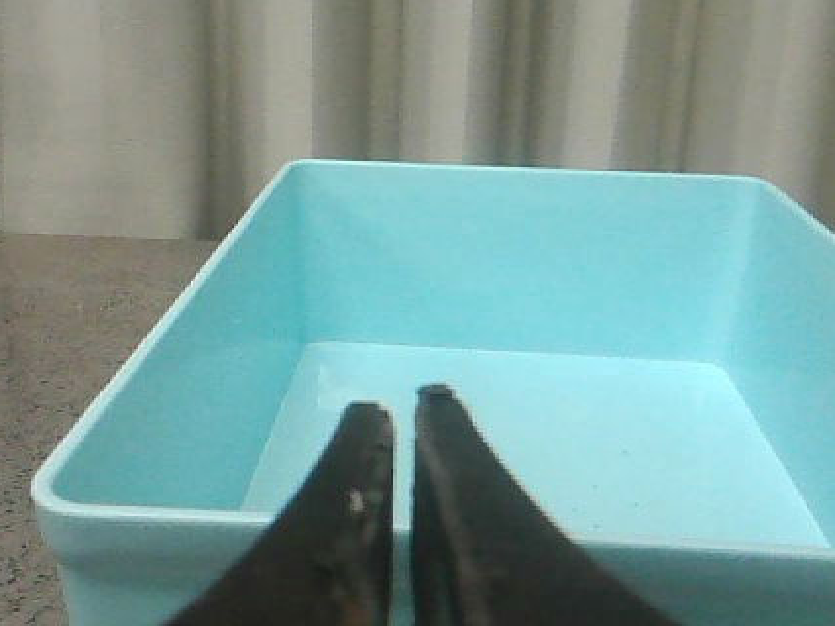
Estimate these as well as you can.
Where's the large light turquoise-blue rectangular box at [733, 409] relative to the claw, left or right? right
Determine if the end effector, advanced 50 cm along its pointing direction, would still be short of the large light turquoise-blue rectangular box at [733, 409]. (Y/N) N.
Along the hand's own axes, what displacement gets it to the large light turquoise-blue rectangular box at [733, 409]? Right 15.6 cm, down 15.5 cm, forward 28.9 cm.
